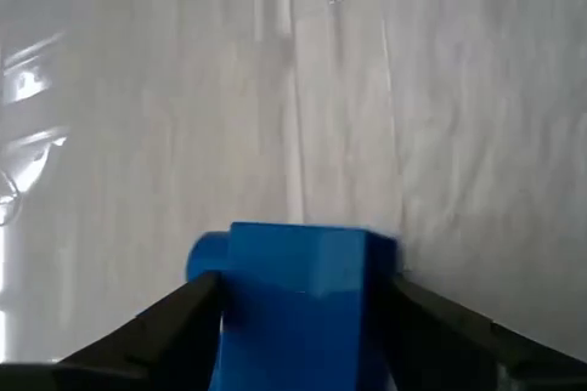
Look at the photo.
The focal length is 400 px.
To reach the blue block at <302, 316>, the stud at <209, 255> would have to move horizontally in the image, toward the right.
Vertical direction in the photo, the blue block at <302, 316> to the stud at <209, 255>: up.
